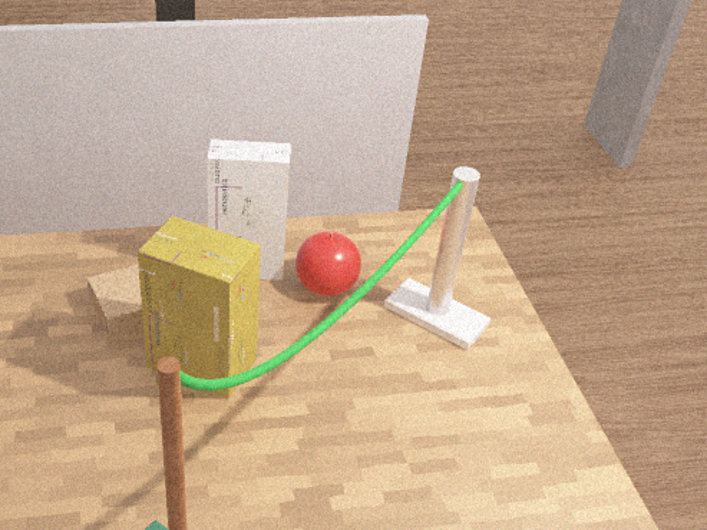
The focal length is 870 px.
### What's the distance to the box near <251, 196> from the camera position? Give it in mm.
1025 millimeters

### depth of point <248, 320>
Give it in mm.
929 millimeters

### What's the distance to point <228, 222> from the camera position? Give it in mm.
1048 millimeters

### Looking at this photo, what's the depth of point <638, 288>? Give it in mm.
2326 millimeters

